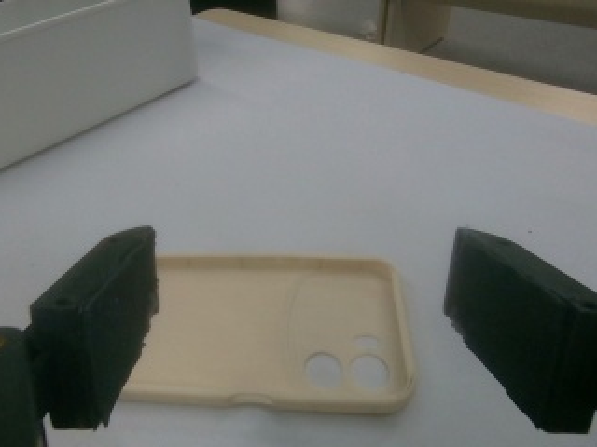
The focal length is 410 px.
Where along the depth axis is point <334, 23>, counting from the camera in cm? Return JSON.
Answer: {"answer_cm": 202.5}
does point <60, 168> sit closer to the lens than point <461, 380> does
Return JSON.
Answer: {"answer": false}
From the camera's point of view, is point <265, 298> or point <299, 421> farther away? Return JSON.
Answer: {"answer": "point <265, 298>"}
